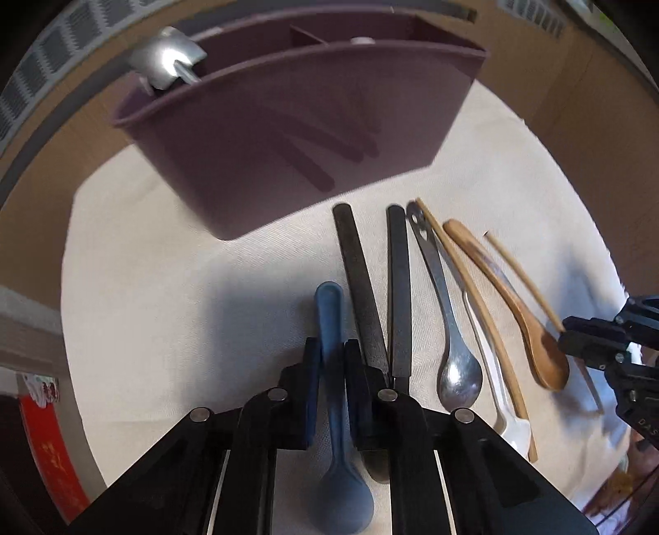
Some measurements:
Compared with the point at (178, 237), is the point at (237, 188) farther from the camera?
=> no
Give me the depth of the point at (472, 446). Reply in plain English.
=> The estimated depth of the point at (472, 446) from the camera is 5.0 centimeters.
The point at (202, 236) farther than the point at (450, 418) by? Reply in plain English.
=> The depth offset of the point at (202, 236) relative to the point at (450, 418) is 8.5 centimeters.
